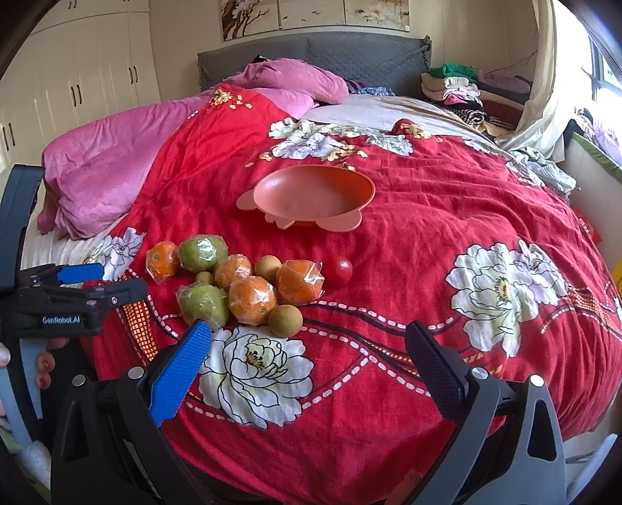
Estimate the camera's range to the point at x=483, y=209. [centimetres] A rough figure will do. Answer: 27
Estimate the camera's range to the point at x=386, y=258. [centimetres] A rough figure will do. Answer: 22
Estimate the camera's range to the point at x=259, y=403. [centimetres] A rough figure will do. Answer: 15
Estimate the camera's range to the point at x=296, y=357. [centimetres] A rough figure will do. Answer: 16
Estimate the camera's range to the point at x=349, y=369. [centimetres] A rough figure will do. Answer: 15
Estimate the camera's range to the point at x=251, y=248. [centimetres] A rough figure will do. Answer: 25
